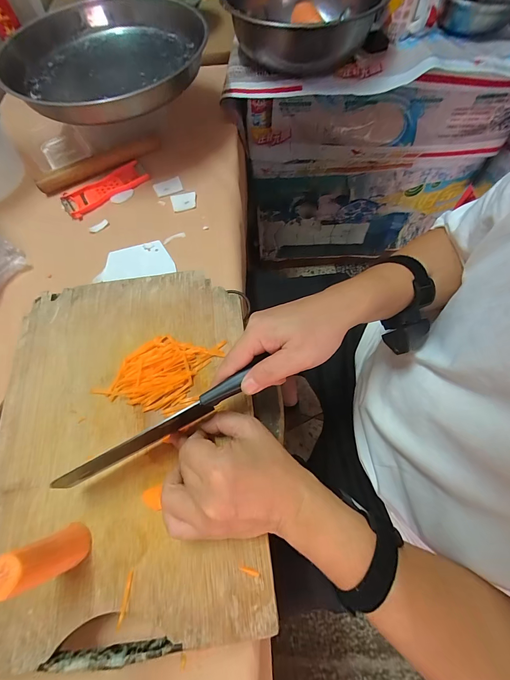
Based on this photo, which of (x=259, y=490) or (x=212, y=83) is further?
(x=212, y=83)

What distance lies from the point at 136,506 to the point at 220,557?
3.87 inches

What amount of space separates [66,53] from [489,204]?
33.63 inches

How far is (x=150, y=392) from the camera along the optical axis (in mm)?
355

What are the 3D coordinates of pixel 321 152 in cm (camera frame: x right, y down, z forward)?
(19.0, -53.8, 81.6)

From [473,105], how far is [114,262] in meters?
0.949

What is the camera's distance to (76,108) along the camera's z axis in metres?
0.458

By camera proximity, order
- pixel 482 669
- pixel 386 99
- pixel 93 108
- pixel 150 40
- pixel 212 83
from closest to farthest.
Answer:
pixel 482 669, pixel 93 108, pixel 150 40, pixel 386 99, pixel 212 83

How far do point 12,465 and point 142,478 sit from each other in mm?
149

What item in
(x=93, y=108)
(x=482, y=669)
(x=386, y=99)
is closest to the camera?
(x=482, y=669)

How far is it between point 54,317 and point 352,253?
1.142 meters

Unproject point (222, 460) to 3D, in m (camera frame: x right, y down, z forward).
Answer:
(-0.028, 0.102, 0.266)

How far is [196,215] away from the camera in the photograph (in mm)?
568

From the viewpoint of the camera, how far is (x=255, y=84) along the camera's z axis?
629 mm

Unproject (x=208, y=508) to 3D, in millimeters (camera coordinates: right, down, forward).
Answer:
(-38, 138, 257)

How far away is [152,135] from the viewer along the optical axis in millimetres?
574

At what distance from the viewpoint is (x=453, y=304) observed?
34.5 cm

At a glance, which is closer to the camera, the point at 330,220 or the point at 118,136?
the point at 118,136

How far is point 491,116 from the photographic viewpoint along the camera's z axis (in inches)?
29.06

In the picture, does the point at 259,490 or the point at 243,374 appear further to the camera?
the point at 243,374

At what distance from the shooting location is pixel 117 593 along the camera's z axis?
11.64 inches

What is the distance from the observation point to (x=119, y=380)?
0.364 m

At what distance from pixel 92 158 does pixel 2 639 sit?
709 mm
